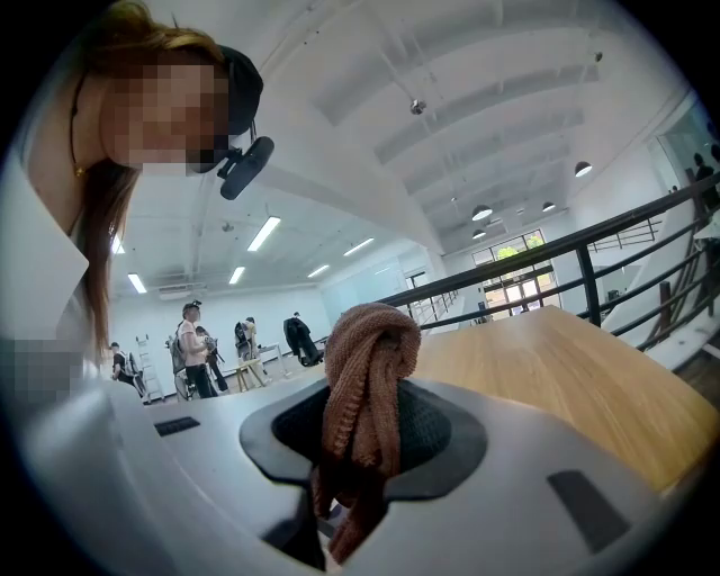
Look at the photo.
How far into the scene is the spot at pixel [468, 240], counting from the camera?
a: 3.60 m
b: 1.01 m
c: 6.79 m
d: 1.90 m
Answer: c
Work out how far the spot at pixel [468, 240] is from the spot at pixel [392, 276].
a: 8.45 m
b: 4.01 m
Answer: b
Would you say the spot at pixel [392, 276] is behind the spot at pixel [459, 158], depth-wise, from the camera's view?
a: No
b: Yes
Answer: b
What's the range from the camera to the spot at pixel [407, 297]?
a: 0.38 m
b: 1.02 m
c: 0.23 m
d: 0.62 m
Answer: b
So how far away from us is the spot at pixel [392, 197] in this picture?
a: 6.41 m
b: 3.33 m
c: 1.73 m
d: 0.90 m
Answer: b
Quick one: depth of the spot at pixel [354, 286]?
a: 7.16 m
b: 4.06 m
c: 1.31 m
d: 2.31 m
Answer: a
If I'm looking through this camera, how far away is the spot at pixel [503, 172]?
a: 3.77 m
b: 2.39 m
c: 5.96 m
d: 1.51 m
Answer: a
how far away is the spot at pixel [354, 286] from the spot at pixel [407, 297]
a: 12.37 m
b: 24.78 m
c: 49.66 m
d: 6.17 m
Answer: d
